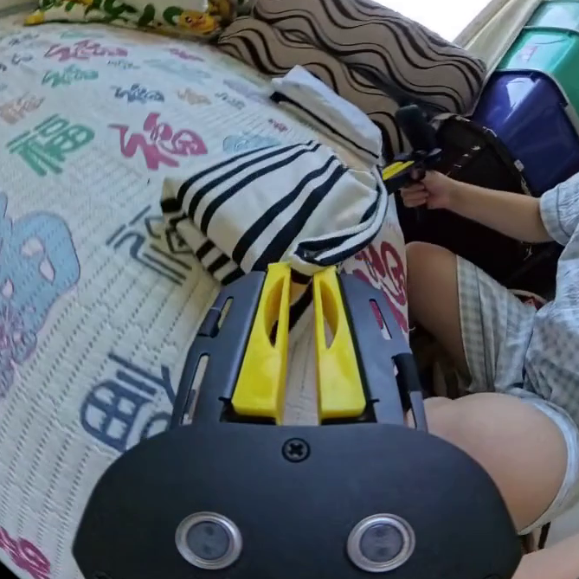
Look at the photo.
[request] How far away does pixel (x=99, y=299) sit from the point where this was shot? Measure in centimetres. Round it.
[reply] Around 13 cm.
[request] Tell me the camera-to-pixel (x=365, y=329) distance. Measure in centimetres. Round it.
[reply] Around 9 cm.
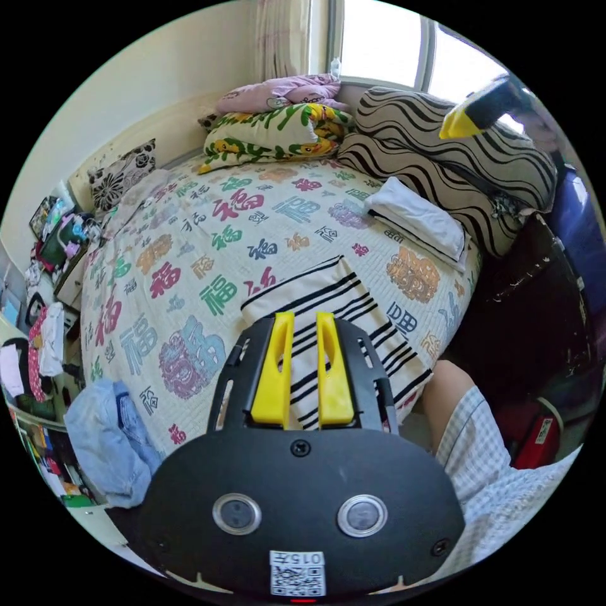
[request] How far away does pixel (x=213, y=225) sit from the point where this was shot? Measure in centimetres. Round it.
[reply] Around 52 cm.
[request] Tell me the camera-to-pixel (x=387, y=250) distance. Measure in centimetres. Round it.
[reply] Around 47 cm.
